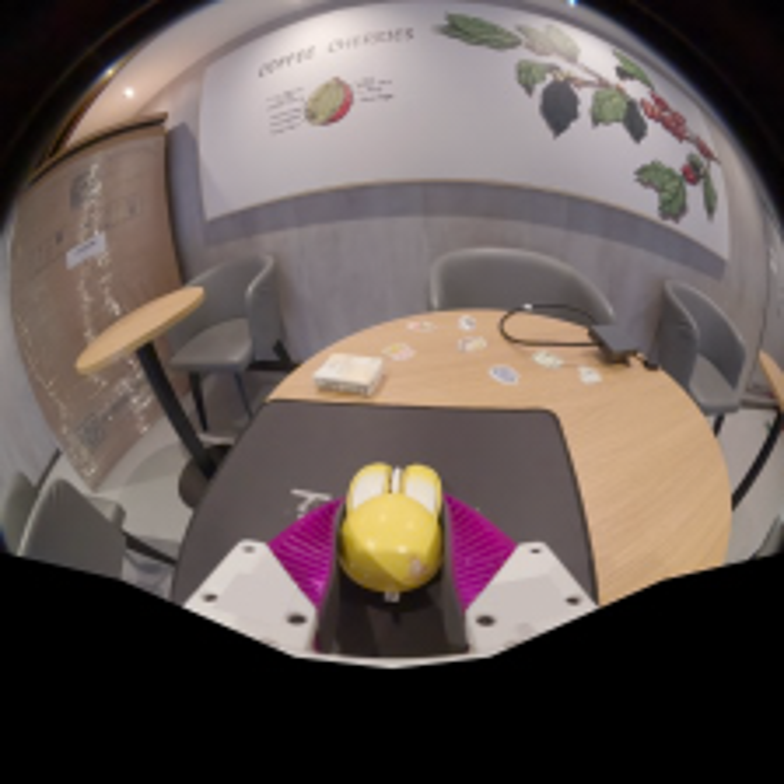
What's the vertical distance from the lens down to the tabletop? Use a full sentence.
The lens's height over the tabletop is 18.8 centimeters.
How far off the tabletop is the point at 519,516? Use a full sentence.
Relative to the tabletop, the height of the point at 519,516 is 0.0 centimeters.
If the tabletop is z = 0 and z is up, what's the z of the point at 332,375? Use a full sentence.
The point at 332,375 is 1.6 centimeters above the tabletop.
